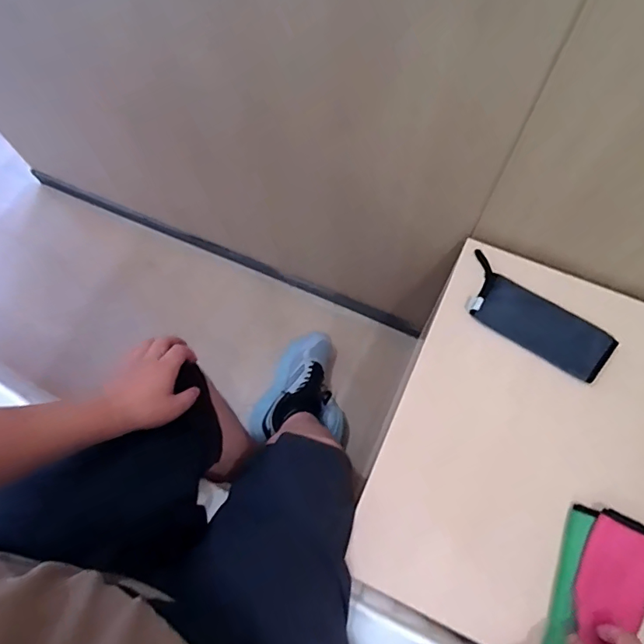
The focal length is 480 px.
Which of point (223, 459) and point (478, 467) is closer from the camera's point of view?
point (478, 467)

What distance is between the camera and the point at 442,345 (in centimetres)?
67.2

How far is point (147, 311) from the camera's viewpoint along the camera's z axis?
3.922 ft

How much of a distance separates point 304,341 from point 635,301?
0.662 metres

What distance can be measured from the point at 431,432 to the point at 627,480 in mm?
244

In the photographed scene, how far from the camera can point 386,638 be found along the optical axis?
1.875ft

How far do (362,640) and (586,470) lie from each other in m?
0.347

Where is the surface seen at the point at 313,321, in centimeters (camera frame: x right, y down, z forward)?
(-2.4, -0.1, 126.0)

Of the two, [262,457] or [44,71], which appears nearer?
[262,457]

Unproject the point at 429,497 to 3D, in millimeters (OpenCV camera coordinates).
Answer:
(137, 223, 607)

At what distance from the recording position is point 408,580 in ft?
1.923

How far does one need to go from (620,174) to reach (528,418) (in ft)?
1.023

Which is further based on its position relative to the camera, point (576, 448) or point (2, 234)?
point (2, 234)

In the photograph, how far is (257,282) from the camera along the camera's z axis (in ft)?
4.058

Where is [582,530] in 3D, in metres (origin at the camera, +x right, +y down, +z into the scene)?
(0.311, 0.249, 0.569)

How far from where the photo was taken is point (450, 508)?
60.1 cm

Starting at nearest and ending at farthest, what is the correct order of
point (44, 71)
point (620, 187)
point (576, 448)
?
point (620, 187)
point (576, 448)
point (44, 71)

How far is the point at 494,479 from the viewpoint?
606 mm

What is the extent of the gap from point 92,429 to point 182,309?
0.708m

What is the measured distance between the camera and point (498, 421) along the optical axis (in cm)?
62.7

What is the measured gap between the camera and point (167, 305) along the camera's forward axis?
1205 millimetres

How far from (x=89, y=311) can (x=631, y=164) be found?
3.681ft

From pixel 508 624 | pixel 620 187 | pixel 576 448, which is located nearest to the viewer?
pixel 620 187
